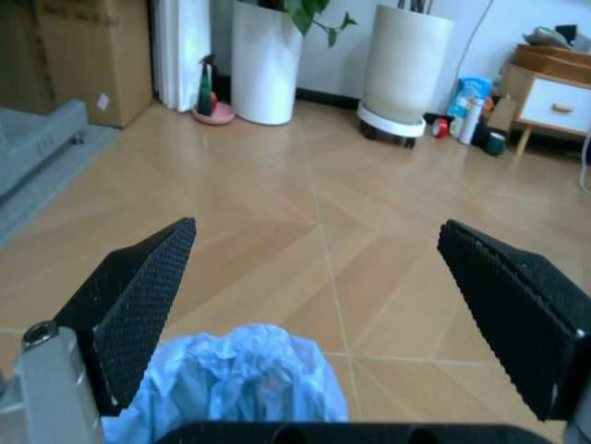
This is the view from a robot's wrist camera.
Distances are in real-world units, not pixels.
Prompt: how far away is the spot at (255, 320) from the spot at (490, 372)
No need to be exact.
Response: 55 cm

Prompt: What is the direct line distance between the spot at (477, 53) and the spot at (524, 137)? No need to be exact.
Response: 52 cm

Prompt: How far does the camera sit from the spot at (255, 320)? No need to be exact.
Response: 68 cm

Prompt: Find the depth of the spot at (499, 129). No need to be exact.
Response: 191 cm

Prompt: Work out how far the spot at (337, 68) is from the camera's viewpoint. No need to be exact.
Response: 187 cm

